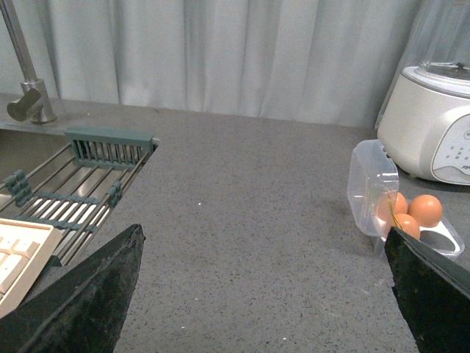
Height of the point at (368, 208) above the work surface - 69mm.
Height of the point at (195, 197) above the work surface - 0mm.
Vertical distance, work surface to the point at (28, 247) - 32mm.
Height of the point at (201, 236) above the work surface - 0mm.
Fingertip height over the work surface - 202mm.
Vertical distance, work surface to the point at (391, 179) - 123mm.
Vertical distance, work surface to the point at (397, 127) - 77mm.
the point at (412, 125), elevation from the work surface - 94mm.
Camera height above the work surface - 275mm.
